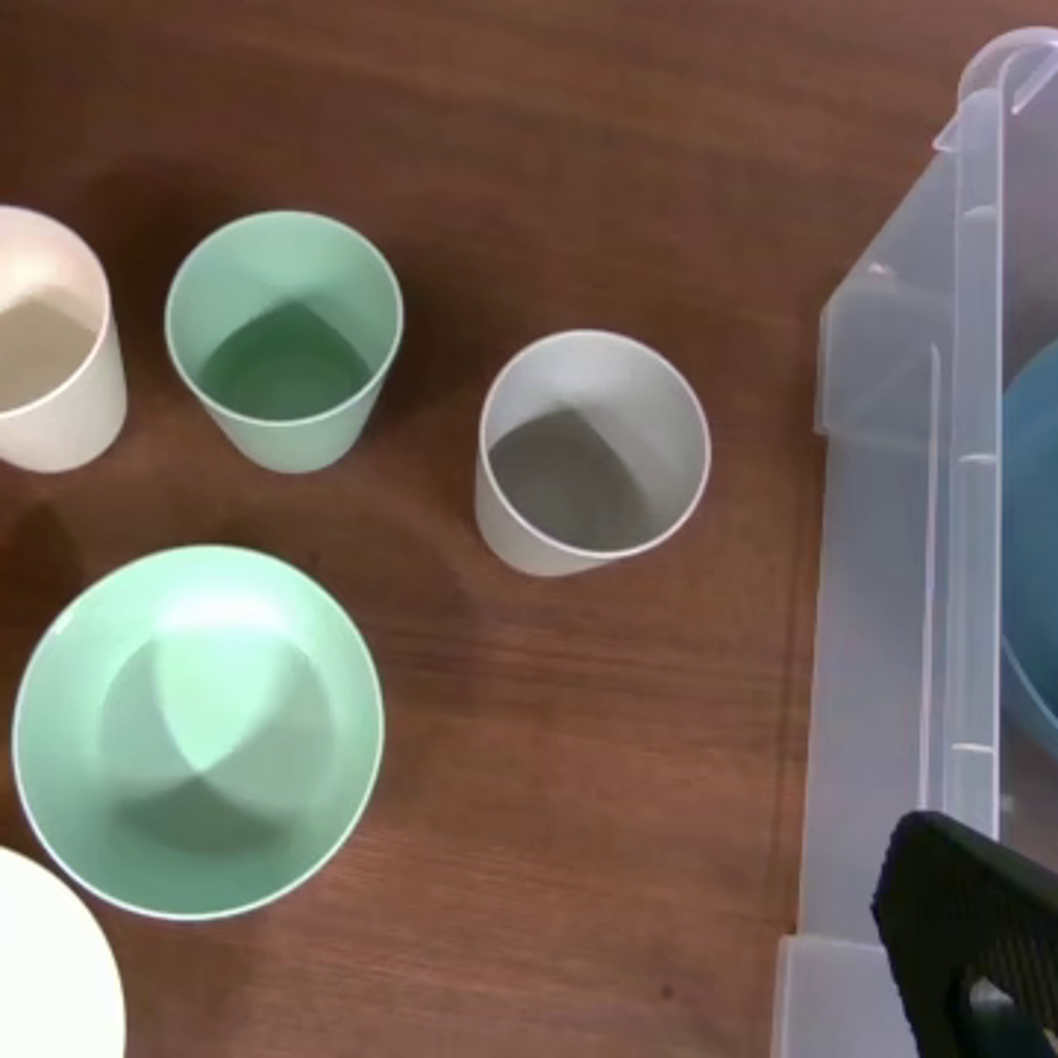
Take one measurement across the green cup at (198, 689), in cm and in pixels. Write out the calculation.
True size: about 12.2 cm
Edges: (198, 548), (198, 918)
Size in the image = 918 - 548 = 370 px
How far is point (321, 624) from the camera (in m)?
0.343
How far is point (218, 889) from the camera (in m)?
0.317
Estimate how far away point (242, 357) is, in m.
0.380
